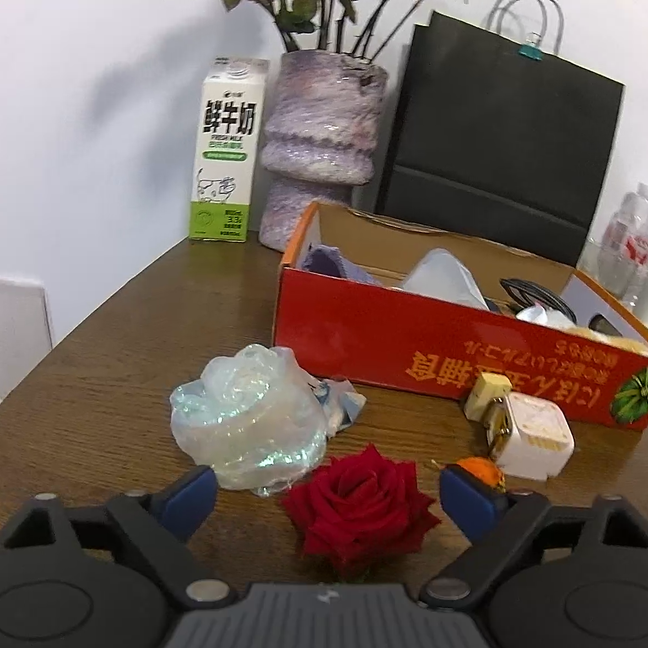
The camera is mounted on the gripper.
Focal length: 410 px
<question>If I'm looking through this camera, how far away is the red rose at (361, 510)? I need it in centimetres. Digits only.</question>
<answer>15.1</answer>
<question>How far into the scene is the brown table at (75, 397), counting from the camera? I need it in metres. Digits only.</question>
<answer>0.214</answer>
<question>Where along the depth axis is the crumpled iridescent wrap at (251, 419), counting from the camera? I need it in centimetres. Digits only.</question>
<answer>15.7</answer>
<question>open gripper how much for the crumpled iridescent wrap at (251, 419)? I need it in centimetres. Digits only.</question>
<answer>5.9</answer>
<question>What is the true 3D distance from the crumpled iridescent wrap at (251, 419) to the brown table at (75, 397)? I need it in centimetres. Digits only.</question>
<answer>13.6</answer>
